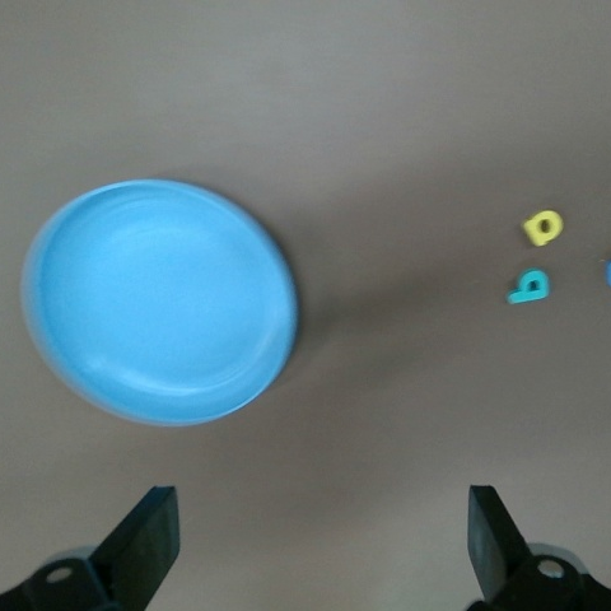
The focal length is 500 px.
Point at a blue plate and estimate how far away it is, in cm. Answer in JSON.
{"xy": [161, 304], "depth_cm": 39.4}
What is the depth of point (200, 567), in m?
0.493
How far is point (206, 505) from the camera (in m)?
0.468
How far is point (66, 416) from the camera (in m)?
0.430
